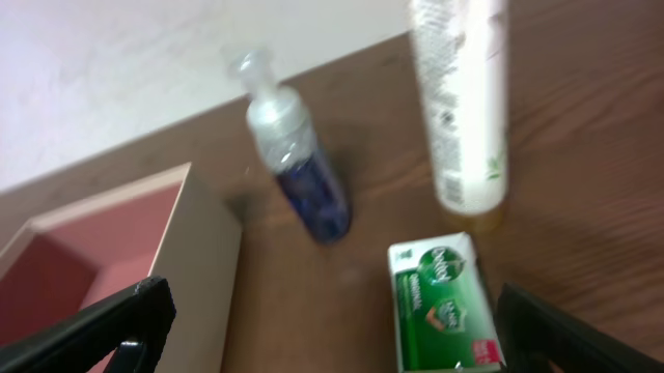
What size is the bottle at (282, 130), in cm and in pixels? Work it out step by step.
Physical size ≈ 16.3 cm
Endpoints: (248, 51), (331, 241)
Size in pixels = sqrt((331 - 248)^2 + (241 - 51)^2) = 207 px
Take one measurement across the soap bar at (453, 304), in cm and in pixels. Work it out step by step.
Physical size ≈ 5.4 cm
Endpoints: (394, 310), (487, 301)
Size in pixels = sqrt((487 - 394)^2 + (310 - 301)^2) = 93 px
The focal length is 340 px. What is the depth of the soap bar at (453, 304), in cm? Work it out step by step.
Distance = focal length * physical size / size in pixels = 340 * 5.4 / 93 = 19.7 cm
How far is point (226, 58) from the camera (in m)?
0.563
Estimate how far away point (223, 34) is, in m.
0.539
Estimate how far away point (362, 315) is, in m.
0.242
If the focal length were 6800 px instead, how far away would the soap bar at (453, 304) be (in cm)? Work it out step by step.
Distance = focal length * physical size / size in pixels = 6800 * 5.4 / 93 = 394.8 cm
